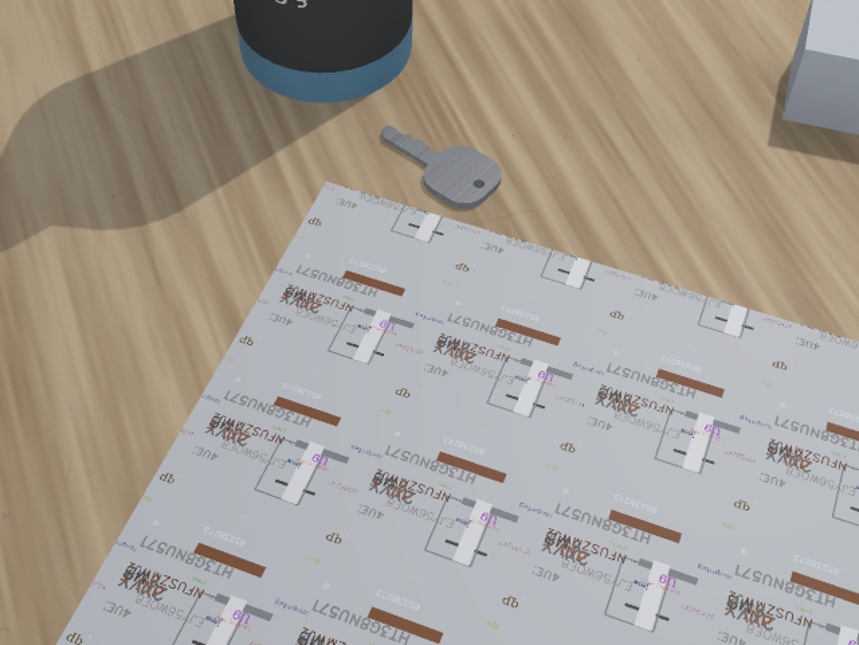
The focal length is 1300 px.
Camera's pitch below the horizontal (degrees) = 54
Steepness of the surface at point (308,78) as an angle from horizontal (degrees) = 89
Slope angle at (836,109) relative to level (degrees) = 90
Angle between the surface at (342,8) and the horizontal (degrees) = 90
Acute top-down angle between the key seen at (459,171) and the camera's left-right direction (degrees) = 39
